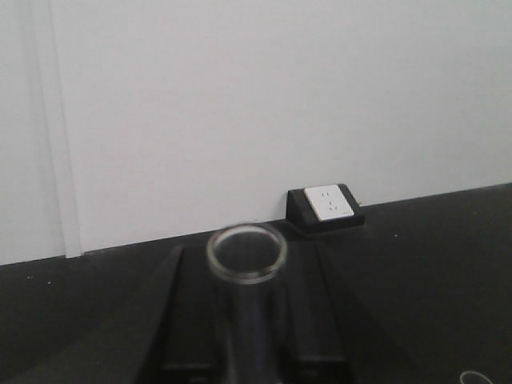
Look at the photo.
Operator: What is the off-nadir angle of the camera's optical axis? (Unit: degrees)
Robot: 69
